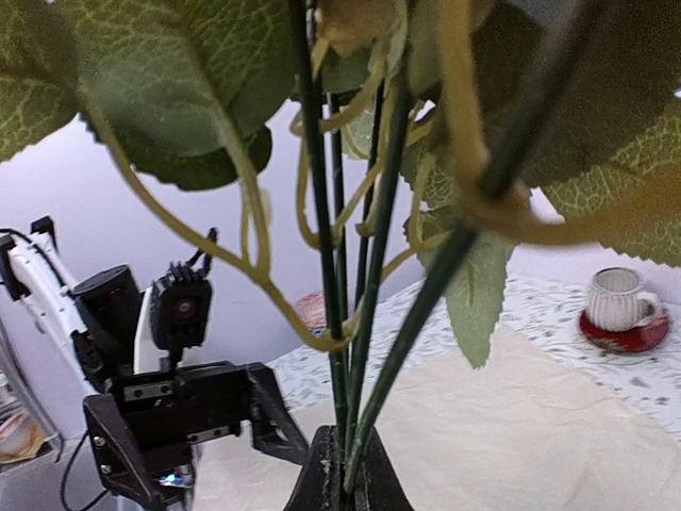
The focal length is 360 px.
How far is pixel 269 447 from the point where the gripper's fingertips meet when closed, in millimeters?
159

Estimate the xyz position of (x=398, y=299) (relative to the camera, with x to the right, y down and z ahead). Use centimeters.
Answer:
(12.6, 10.3, 80.6)

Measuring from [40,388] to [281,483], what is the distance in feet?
1.842

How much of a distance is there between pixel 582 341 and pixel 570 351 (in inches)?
1.31

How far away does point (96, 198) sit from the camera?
1.868 ft

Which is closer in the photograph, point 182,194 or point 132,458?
point 132,458

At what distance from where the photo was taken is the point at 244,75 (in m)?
0.042

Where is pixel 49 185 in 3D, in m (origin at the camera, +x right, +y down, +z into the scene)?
(-0.550, -0.128, 0.520)

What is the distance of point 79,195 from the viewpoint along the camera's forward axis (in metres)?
0.551

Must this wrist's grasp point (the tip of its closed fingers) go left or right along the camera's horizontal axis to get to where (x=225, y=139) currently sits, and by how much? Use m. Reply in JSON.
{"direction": "left", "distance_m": 0.018}

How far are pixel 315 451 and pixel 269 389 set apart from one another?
16.9 cm

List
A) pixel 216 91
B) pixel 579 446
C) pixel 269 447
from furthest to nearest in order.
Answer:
pixel 579 446
pixel 269 447
pixel 216 91

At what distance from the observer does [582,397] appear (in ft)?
1.199

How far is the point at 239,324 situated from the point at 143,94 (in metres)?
0.737

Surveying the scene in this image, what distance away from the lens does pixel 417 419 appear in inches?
17.45

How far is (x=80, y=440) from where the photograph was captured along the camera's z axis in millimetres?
546

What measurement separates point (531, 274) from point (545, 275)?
0.038m

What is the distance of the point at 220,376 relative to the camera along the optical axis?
0.231m

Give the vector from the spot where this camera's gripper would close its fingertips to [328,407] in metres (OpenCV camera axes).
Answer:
(-0.023, 0.182, 0.429)

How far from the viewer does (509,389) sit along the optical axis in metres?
0.436

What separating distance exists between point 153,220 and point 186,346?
1.662 ft

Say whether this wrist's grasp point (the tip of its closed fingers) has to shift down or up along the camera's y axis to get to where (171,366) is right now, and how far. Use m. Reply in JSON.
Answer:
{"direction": "down", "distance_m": 0.025}

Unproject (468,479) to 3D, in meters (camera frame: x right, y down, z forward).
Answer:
(0.137, 0.244, 0.325)

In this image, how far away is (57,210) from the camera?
0.534 metres

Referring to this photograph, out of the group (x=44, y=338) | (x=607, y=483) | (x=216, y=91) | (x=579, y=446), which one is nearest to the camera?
(x=216, y=91)

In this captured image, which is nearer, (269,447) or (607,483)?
(269,447)

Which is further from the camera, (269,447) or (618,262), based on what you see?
(618,262)
